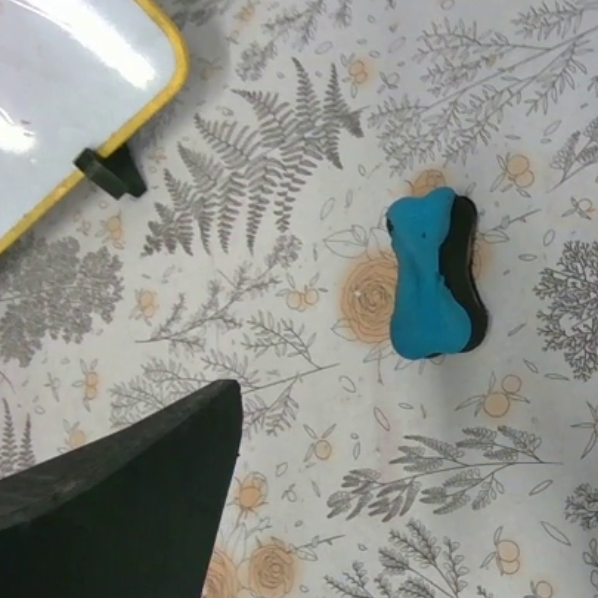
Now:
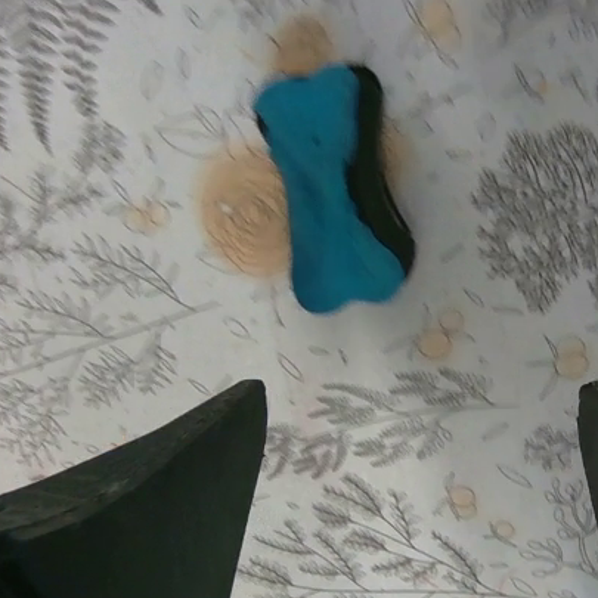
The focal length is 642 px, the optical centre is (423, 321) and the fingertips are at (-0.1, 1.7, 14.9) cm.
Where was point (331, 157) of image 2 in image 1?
[432, 246]
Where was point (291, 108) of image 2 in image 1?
[410, 213]
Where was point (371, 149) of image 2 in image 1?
[462, 245]
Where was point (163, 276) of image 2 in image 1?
[304, 342]
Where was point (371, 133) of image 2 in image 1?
[464, 234]
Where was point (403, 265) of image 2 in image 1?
[474, 326]
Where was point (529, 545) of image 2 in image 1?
out of view
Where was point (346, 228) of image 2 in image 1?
[435, 295]
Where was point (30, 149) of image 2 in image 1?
[240, 252]
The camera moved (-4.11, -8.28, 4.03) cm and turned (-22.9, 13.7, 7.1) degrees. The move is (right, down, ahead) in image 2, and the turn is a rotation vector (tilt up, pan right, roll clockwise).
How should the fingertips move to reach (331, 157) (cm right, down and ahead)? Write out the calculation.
In image 1: (432, 246)
Lens distortion: small
With the camera's turn undone = (432, 246) rotated by (22.9, -13.7, -7.1) degrees = (235, -41)
Parallax in y = -41 − 157 = -198 px
Pixels from centre = -41 − 321 = -362 px
Depth = (focal length × move down − pixels from centre × move ahead) ÷ parallax = (642 × (-8.28) − (-362) × 4.03) ÷ (-198) = (-5315.76 − (-1458.86)) ÷ (-198) = -3856.9 ÷ (-198) = 19.5 cm
Right of the camera = (x − centre x) × depth ÷ focal length = (331 − 423) × 19.5 ÷ 642 = -2.8 cm
Down from the camera = (y − centre y) × depth ÷ focal length = (157 − 321) × 19.5 ÷ 642 = -5.0 cm
Offset = (right, down, depth) − fingertips = (-2.8, -5.0, 19.5) − (-0.1, 1.7, 14.9) = (-2.7, -6.7, 4.6) cm
Between the fingers? no
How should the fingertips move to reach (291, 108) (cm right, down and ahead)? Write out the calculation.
In image 1: (410, 213)
Lens distortion: small
With the camera's turn undone = (410, 213) rotated by (22.9, -13.7, -7.1) degrees = (200, -85)
Parallax in y = -85 − 108 = -193 px
Pixels from centre = -85 − 321 = -406 px
Depth = (focal length × move down − pixels from centre × move ahead) ÷ parallax = (642 × (-8.28) − (-406) × 4.03) ÷ (-193) = (-5315.76 − (-1636.18)) ÷ (-193) = -3679.58 ÷ (-193) = 19.1 cm
Right of the camera = (x − centre x) × depth ÷ focal length = (291 − 423) × 19.1 ÷ 642 = -3.9 cm
Down from the camera = (y − centre y) × depth ÷ focal length = (108 − 321) × 19.1 ÷ 642 = -6.3 cm
Offset = (right, down, depth) − fingertips = (-3.9, -6.3, 19.1) − (-0.1, 1.7, 14.9) = (-3.8, -8.0, 4.2) cm
Between the fingers? no
